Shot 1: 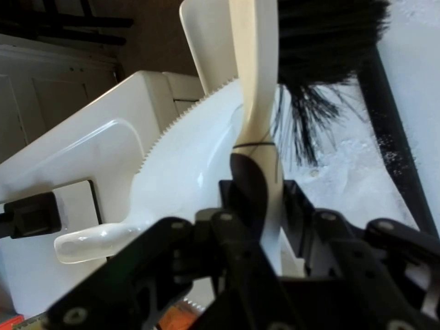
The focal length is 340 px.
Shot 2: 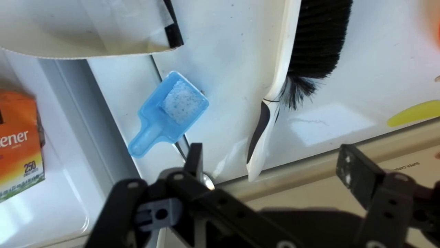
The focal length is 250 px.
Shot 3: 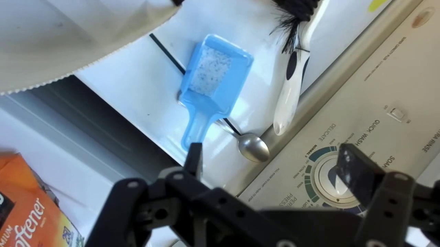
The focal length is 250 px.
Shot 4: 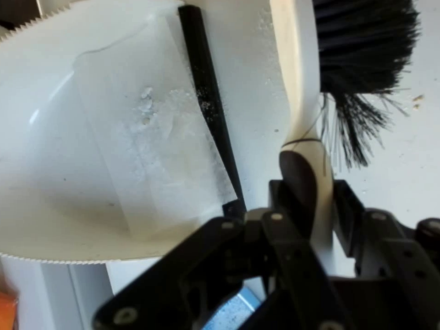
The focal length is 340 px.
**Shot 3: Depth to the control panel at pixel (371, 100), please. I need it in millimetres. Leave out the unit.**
363

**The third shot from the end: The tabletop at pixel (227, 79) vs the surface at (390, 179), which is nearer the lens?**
surface at (390, 179)

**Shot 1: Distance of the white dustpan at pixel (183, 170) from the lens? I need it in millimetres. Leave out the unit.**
306

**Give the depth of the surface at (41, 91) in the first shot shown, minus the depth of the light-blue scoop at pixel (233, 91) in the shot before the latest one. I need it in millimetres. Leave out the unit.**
997

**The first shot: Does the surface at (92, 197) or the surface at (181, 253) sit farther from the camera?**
surface at (92, 197)

